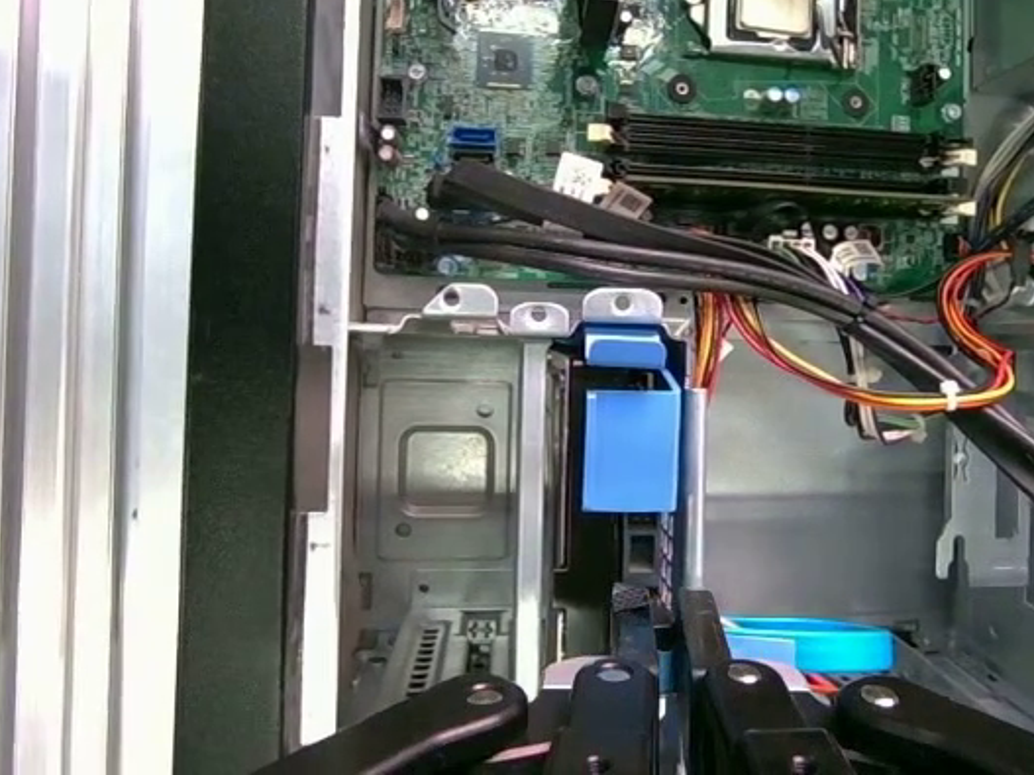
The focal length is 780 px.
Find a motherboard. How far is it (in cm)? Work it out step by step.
Location: (703, 30)
Edge pixels: (377, 62), (964, 62)
Size in pixels = 964 - 377 = 587 px
Actual size ≈ 24.6 cm
Distance from the camera = focal length · actual size / size in pixels = 780 · 24.6 / 587 = 32.7 cm
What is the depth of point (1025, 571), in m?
0.285
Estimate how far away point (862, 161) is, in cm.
31.8
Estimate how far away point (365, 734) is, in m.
0.094
